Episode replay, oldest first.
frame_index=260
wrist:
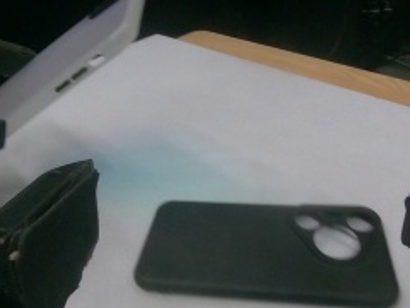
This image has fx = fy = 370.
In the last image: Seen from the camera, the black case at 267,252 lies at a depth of 0.24 m.
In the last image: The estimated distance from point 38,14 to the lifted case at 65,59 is 0.96 m.
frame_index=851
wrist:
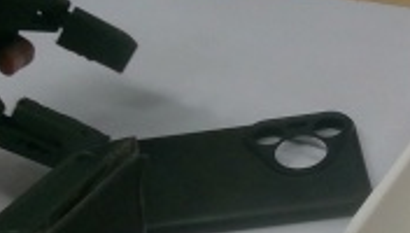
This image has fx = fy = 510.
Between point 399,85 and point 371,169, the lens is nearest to point 371,169.
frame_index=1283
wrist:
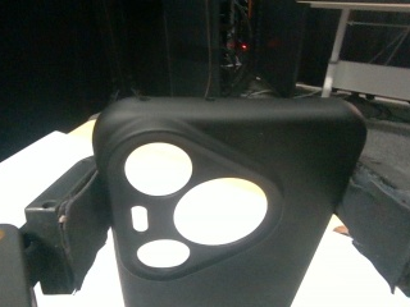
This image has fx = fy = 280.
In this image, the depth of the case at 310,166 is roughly 0.08 m.
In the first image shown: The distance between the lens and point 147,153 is 0.37 m.
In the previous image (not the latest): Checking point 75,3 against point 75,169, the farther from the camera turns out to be point 75,3.
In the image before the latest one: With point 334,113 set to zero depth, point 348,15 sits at 0.13 m.
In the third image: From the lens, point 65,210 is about 0.07 m away.
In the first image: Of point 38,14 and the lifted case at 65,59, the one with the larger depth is point 38,14.
